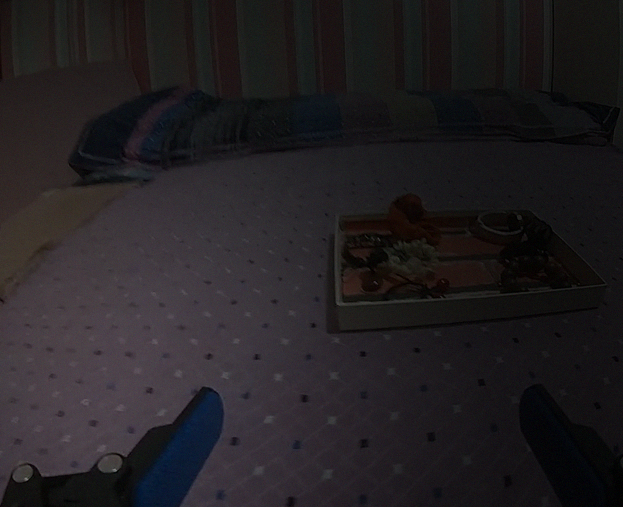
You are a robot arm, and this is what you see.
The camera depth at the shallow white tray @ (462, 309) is 13.7 inches.
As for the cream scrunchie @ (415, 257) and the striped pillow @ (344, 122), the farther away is the striped pillow.
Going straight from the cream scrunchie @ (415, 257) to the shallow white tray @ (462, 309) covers 5.0 inches.
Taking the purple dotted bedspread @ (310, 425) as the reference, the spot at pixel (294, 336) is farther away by 4.0 inches.
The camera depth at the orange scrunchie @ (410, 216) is 20.1 inches.
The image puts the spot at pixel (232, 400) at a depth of 12.0 inches.
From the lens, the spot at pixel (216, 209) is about 30.0 inches away.
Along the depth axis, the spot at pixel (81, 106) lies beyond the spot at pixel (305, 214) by 24.2 inches.
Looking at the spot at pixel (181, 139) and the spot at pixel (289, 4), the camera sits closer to the spot at pixel (181, 139).
